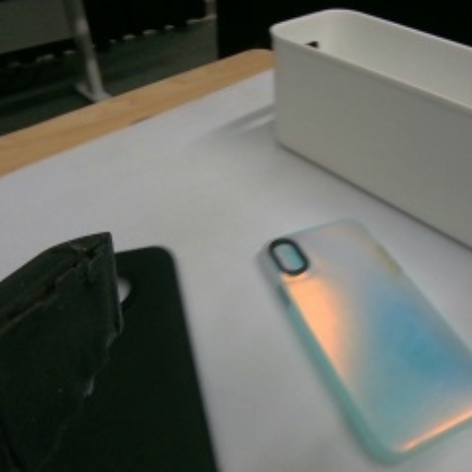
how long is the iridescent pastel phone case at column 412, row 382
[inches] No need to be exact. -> 6 in end to end.
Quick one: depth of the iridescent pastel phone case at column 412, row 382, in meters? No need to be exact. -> Close to 0.22 m.
